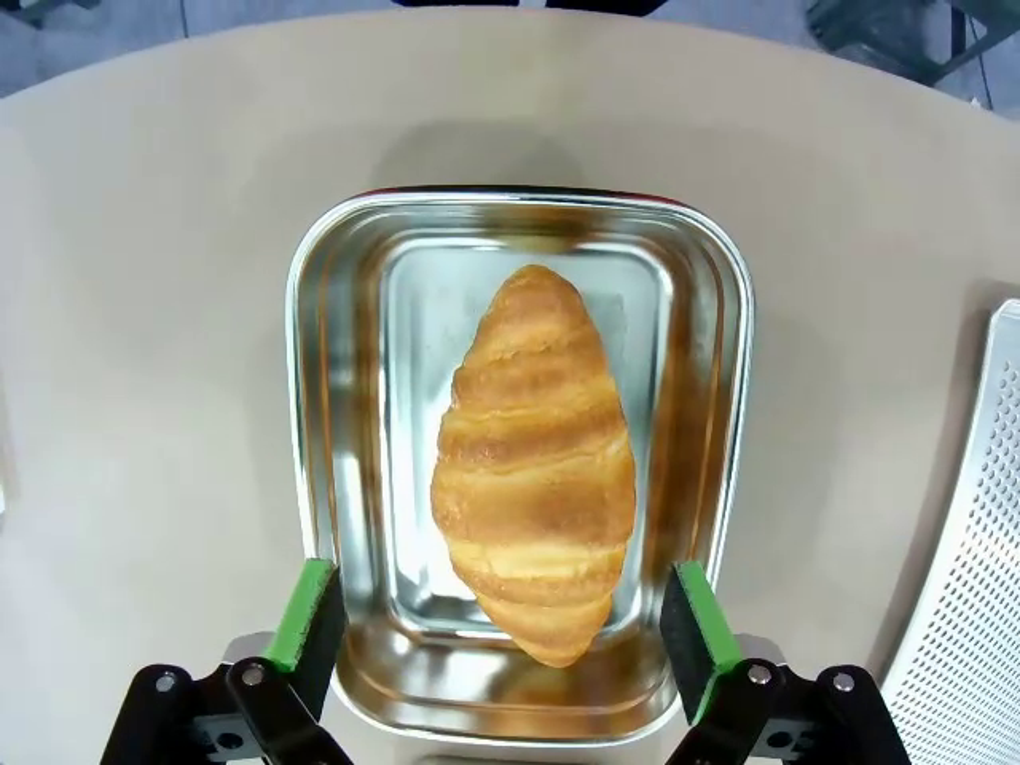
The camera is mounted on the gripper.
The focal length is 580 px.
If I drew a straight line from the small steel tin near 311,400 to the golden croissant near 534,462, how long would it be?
Looks like 6.9 cm.
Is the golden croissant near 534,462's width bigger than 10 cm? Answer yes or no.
no
